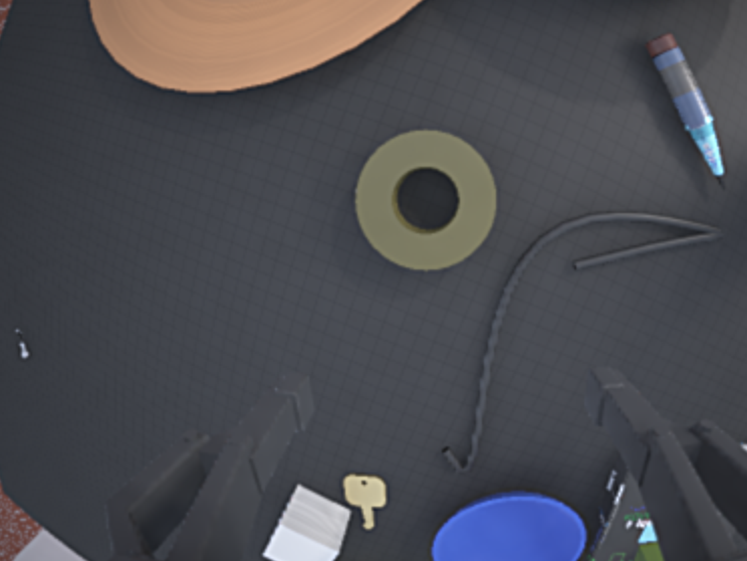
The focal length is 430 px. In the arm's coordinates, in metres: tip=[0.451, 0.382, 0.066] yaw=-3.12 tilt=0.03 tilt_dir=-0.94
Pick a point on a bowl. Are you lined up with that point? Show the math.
Bowl: at (509, 543)
Where the gripper would land: (450, 313)
Offset right in the picture: about 0.039 m
Offset up in the picture: about -0.175 m
Picture right, in the arm's axes = (cos(yaw), sin(yaw)) = (cos(-3.12), sin(-3.12)) = (-1.000, -0.022)
Picture up, in the arm's axes = (-sin(yaw), cos(yaw)) = (0.022, -1.000)
Move = offset right * picture right + offset up * picture up = 0.039 * (-1.000, -0.022) + (-0.175) * (0.022, -1.000) = (-0.043, 0.174) m
New position = tip + move = (0.451, 0.382) + (-0.043, 0.174) = (0.408, 0.556) m
Distance to move = sqrt((-0.043)^2 + 0.174^2) = 0.179 m
Lined up (within 0.02 m)? 0.179 >= 0.02, so no
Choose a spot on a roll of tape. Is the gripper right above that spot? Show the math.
Roll of tape: at (382, 206)
Where the gripper would land: (450, 313)
Offset right in the picture: about -0.031 m
Offset up in the picture: about 0.060 m
Picture right, in the arm's axes = (cos(yaw), sin(yaw)) = (cos(-3.12), sin(-3.12)) = (-1.000, -0.022)
Picture up, in the arm's axes = (-sin(yaw), cos(yaw)) = (0.022, -1.000)
Move = offset right * picture right + offset up * picture up = -0.031 * (-1.000, -0.022) + 0.060 * (0.022, -1.000) = (0.032, -0.059) m
New position = tip + move = (0.451, 0.382) + (0.032, -0.059) = (0.483, 0.323) m
Distance to move = sqrt(0.032^2 + (-0.059)^2) = 0.067 m
Lined up (within 0.02 m)? 0.067 >= 0.02, so no
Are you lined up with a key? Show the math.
Key: at (366, 493)
Where the gripper would land: (450, 313)
Offset right in the picture: about -0.058 m
Offset up in the picture: about -0.125 m
Picture right, in the arm's axes = (cos(yaw), sin(yaw)) = (cos(-3.12), sin(-3.12)) = (-1.000, -0.022)
Picture up, in the arm's axes = (-sin(yaw), cos(yaw)) = (0.022, -1.000)
Move = offset right * picture right + offset up * picture up = -0.058 * (-1.000, -0.022) + (-0.125) * (0.022, -1.000) = (0.055, 0.126) m
New position = tip + move = (0.451, 0.382) + (0.055, 0.126) = (0.506, 0.508) m
Distance to move = sqrt(0.055^2 + 0.126^2) = 0.137 m
Lined up (within 0.02 m)? 0.137 >= 0.02, so no
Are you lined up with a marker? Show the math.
Marker: at (687, 97)
Where the gripper would land: (450, 313)
Offset right in the picture: about 0.128 m
Offset up in the picture: about 0.118 m
Picture right, in the arm's axes = (cos(yaw), sin(yaw)) = (cos(-3.12), sin(-3.12)) = (-1.000, -0.022)
Picture up, in the arm's axes = (-sin(yaw), cos(yaw)) = (0.022, -1.000)
Move = offset right * picture right + offset up * picture up = 0.128 * (-1.000, -0.022) + 0.118 * (0.022, -1.000) = (-0.125, -0.121) m
New position = tip + move = (0.451, 0.382) + (-0.125, -0.121) = (0.326, 0.261) m
Distance to move = sqrt((-0.125)^2 + (-0.121)^2) = 0.174 m
Lined up (within 0.02 m)? 0.174 >= 0.02, so no
